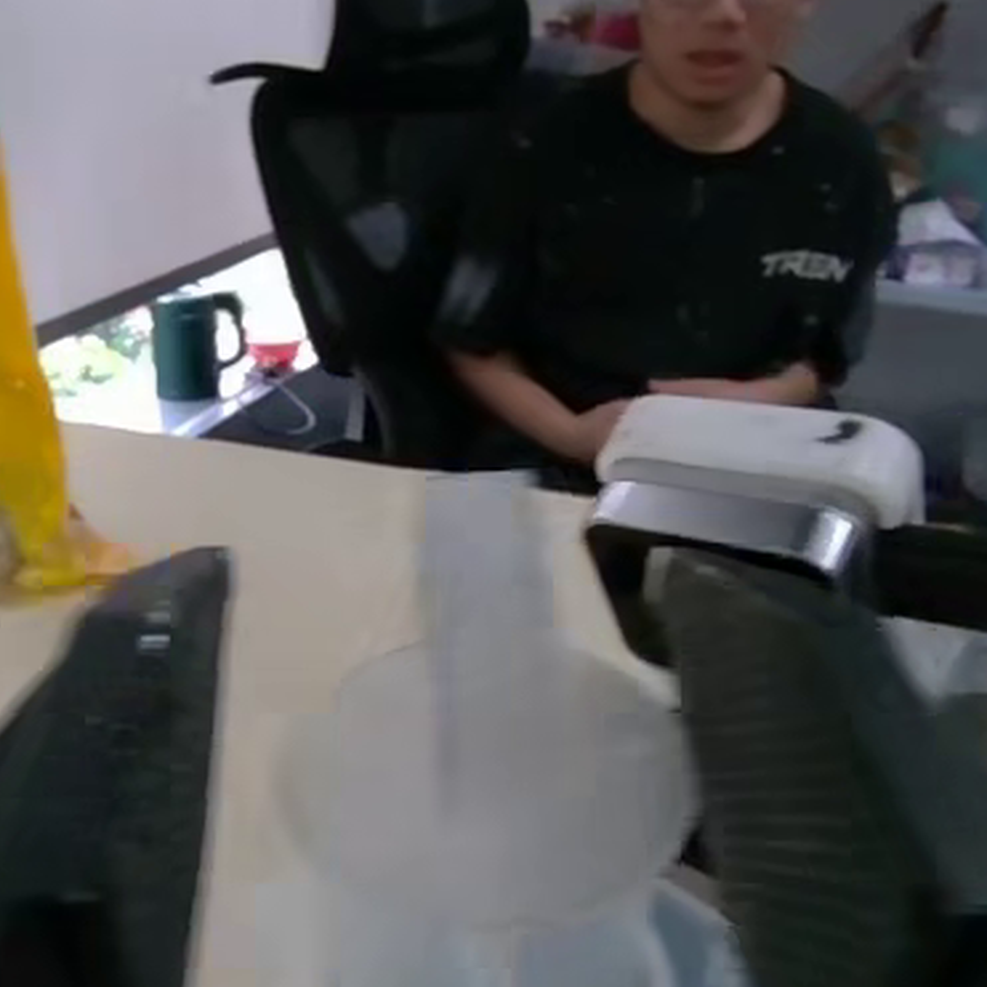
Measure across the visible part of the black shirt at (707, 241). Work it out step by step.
Physical span ≈ 39.7 cm
Endpoints: (465, 238), (893, 245)
Span in the image = √((893 − 465)² + (245 − 238)²) = 428 px
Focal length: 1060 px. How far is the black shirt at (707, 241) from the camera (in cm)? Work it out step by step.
Distance from the camera = focal length × physical span / span in the image = 1060 × 39.7 / 428 = 98.3 cm
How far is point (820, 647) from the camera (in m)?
0.080
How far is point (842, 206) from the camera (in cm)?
94.7
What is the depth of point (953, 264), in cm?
143.9
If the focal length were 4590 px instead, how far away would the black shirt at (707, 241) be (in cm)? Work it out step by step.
Distance from the camera = focal length × physical span / span in the image = 4590 × 39.7 / 428 = 425.8 cm
